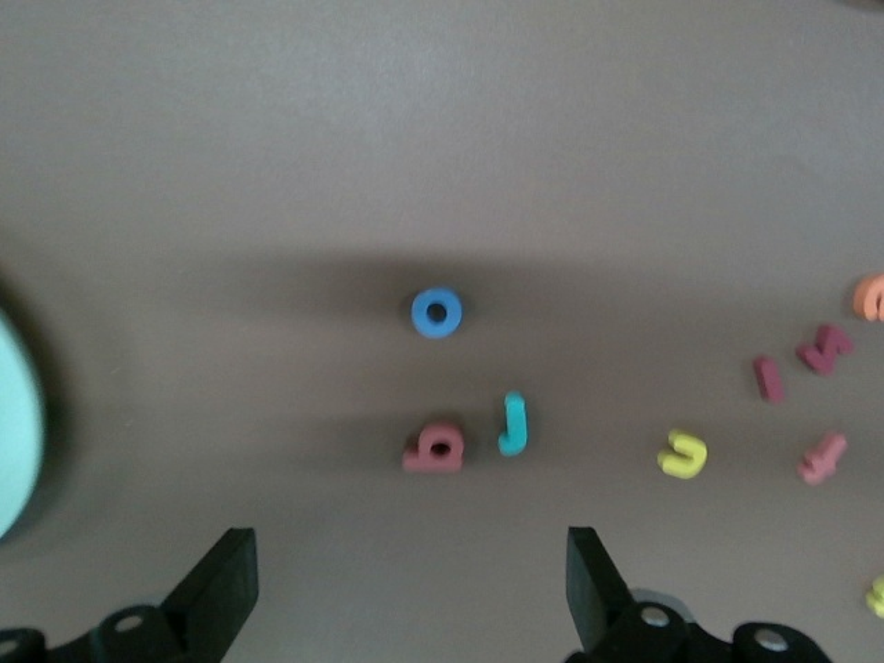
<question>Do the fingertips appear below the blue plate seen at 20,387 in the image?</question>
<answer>yes</answer>
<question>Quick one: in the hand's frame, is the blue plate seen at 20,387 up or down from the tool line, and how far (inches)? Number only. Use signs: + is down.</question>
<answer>-1.3</answer>
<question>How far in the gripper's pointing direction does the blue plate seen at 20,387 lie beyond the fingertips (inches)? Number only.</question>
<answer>3.1</answer>
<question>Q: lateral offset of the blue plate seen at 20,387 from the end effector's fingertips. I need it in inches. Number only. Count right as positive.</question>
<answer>-7.2</answer>
